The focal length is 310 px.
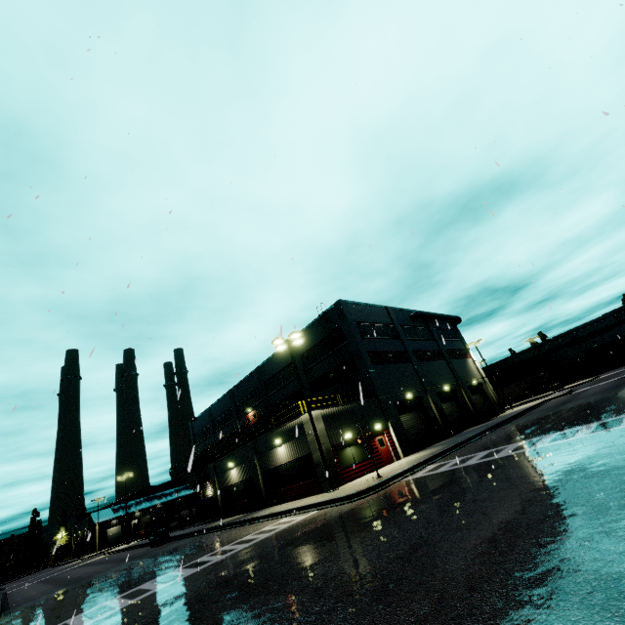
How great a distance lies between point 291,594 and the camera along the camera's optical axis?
225 inches

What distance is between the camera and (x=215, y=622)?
5.66 meters

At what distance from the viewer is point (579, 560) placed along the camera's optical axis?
12.0ft

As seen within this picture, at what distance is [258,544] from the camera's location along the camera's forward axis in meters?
11.8

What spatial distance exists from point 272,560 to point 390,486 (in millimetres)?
7505

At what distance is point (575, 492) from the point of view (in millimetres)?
5738

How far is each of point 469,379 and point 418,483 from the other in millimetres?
31846

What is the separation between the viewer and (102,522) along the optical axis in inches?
2867

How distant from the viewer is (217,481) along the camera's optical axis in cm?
3038

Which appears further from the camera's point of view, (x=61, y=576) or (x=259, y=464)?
(x=61, y=576)

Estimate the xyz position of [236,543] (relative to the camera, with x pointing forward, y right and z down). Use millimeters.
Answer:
(13812, -3345, 10208)

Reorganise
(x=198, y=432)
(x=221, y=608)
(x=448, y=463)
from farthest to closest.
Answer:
(x=198, y=432) → (x=448, y=463) → (x=221, y=608)

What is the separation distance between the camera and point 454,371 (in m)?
38.2

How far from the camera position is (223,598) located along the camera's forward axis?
6.89m

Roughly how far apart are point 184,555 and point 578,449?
59.3 feet

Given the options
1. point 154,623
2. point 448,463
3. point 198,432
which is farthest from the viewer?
point 198,432

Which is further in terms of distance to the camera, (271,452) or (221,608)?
(271,452)

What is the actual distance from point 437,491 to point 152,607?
8.55 meters

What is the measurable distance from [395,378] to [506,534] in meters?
25.7

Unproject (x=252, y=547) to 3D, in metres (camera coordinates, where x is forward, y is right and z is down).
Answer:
(11.59, -2.23, 8.71)

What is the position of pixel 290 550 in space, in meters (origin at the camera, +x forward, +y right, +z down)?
(9.07, -0.64, 6.90)

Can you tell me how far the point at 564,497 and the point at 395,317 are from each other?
30831 millimetres

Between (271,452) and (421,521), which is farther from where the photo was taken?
(271,452)
